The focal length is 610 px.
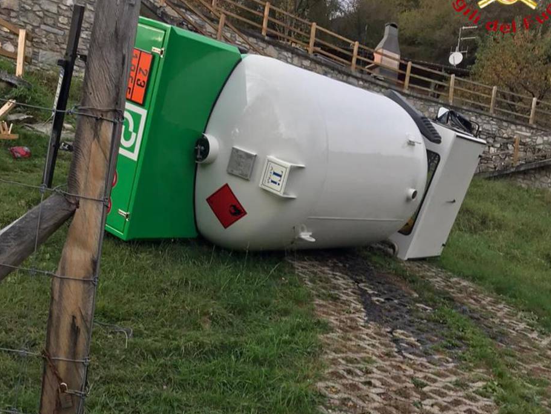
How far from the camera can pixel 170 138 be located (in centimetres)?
533

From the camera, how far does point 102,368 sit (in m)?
3.67

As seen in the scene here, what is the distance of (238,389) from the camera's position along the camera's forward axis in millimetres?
3780

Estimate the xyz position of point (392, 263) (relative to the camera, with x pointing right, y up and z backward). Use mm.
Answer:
(1447, -707, -7570)

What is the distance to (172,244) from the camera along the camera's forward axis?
567 centimetres

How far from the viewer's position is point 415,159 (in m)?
6.82

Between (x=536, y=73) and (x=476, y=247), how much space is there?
1764cm

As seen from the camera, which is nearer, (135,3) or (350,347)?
(135,3)

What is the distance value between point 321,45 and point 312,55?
842 cm

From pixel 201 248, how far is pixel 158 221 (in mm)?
531

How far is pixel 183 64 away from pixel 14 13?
907cm

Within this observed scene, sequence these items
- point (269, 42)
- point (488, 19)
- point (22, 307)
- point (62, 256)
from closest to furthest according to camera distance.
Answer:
point (62, 256), point (22, 307), point (269, 42), point (488, 19)

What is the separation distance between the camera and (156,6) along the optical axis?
1533 centimetres

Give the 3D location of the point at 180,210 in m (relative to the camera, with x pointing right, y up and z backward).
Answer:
(-0.88, -0.03, -5.65)

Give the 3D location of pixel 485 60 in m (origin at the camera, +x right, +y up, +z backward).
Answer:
(9.22, 6.41, -26.80)

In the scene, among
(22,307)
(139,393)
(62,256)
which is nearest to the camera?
(62,256)

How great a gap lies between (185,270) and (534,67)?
24.2 metres

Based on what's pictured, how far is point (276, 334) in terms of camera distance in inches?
180

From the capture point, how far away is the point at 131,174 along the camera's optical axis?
17.2 ft

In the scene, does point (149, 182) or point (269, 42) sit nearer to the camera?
point (149, 182)

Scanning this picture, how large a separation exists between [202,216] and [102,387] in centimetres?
246

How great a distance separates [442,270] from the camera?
8398 mm

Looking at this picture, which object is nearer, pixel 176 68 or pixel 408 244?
pixel 176 68
